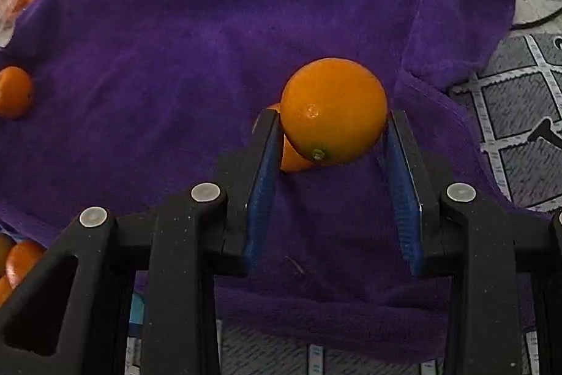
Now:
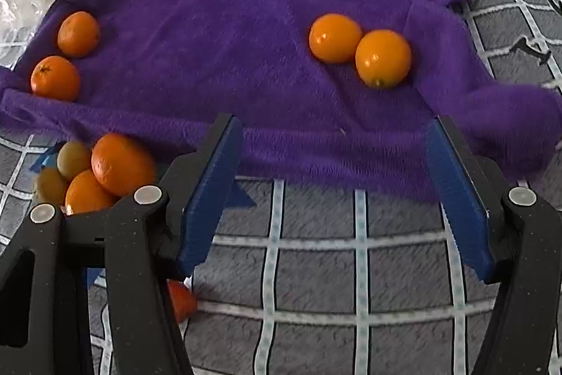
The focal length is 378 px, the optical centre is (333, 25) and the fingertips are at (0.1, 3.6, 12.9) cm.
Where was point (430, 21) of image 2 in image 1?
[422, 109]
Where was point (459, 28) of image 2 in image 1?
[460, 122]
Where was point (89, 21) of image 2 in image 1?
[20, 77]
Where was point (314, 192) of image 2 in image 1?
[258, 341]
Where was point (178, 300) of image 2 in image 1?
out of view
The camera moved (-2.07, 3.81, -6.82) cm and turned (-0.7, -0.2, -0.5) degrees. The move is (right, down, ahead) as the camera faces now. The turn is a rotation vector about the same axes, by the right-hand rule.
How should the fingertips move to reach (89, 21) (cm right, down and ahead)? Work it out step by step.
In image 1: (20, 77)
Lens distortion: too large to triangulate
Estimated depth ≈ 27.1 cm
Right of the camera ≈ -20.7 cm
Down from the camera ≈ -0.4 cm
From the fingertips = (right, down, depth) - fingertips = (-20.7, -0.4, 27.1) - (0.1, 3.6, 12.9) = (-20.8, -4.0, 14.2) cm
Between the fingers? no
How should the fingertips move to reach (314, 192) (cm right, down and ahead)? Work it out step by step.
In image 1: (258, 341)
Lens distortion: too large to triangulate
Estimated depth ≈ 17.9 cm
Right of the camera ≈ -1.0 cm
Down from the camera ≈ 8.5 cm
From the fingertips = (right, down, depth) - fingertips = (-1.0, 8.5, 17.9) - (0.1, 3.6, 12.9) = (-1.1, 4.9, 5.0) cm
Between the fingers? no
